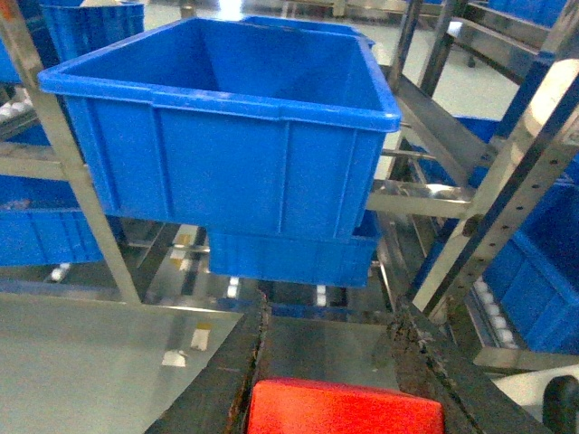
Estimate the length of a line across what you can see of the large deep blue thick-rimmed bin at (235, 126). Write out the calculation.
Real span: about 31.8 cm
Opposite edges: (68, 106), (381, 145)
Span in the image = sqrt((381 - 68)^2 + (145 - 106)^2) = 315 px
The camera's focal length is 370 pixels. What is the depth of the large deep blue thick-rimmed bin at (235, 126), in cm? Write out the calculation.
Distance = focal length * real span / span in the image = 370 * 31.8 / 315 = 37.4 cm
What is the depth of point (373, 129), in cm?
34.4
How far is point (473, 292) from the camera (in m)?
0.891
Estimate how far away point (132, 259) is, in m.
0.904
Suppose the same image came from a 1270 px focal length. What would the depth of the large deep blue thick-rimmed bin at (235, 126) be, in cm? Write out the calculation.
Distance = focal length * real span / span in the image = 1270 * 31.8 / 315 = 128.2 cm
